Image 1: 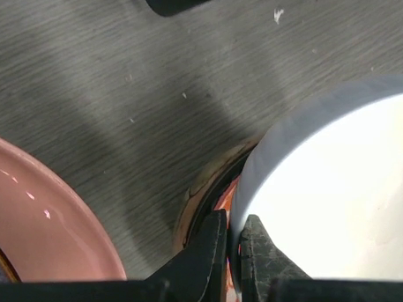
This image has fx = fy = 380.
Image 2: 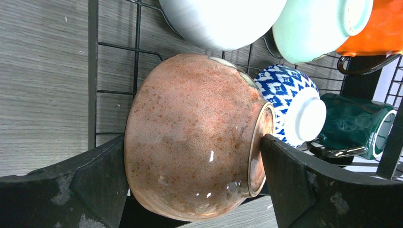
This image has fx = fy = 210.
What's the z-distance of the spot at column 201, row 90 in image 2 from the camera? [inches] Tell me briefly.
Roughly 4.5 inches.
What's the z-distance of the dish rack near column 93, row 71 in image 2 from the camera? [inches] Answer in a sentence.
The depth is 6.8 inches.
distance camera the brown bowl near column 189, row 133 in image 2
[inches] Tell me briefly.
About 4.2 inches.
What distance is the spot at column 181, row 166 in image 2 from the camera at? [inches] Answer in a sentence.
I'd estimate 4.2 inches.
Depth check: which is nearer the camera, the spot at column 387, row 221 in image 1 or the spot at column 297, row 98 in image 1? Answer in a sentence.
The nearer one is the spot at column 387, row 221 in image 1.
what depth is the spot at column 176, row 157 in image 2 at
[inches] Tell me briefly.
Approximately 4.2 inches.
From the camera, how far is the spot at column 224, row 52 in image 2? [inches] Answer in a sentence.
Its depth is about 9.1 inches.
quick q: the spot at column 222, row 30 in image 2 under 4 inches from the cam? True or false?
False.
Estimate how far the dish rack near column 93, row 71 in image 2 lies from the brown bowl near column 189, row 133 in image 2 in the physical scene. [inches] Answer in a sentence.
I get 4.6 inches.
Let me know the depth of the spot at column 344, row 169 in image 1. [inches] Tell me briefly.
Depth: 5.9 inches.
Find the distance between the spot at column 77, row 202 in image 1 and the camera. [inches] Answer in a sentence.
The spot at column 77, row 202 in image 1 sits about 6.3 inches away.
